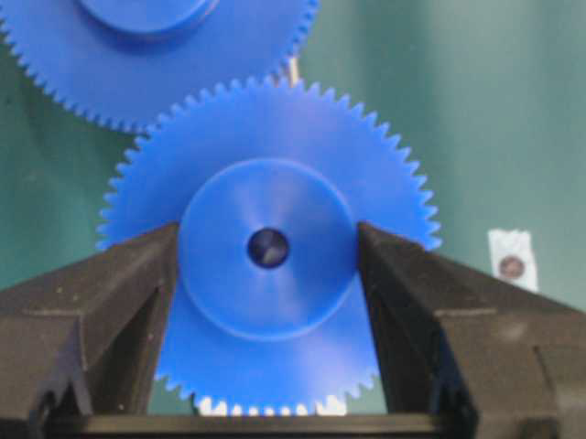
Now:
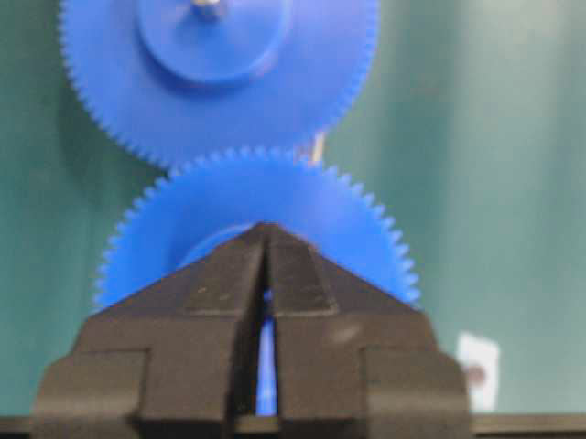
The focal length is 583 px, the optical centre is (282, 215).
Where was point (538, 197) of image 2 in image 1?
out of view
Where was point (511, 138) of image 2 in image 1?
out of view
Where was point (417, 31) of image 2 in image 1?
out of view
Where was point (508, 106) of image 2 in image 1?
out of view
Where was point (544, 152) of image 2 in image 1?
out of view
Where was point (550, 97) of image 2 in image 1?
out of view
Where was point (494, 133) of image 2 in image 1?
out of view
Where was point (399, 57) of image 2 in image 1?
out of view
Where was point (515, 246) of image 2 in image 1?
out of view
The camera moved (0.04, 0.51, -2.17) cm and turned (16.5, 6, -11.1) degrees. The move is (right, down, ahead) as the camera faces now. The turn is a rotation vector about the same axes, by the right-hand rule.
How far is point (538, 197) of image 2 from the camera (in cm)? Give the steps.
In image 1: out of view, so can't triangulate
Depth ≈ 22.2 cm
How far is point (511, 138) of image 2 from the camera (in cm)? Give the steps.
In image 1: out of view, so can't triangulate
Depth ≈ 22.5 cm
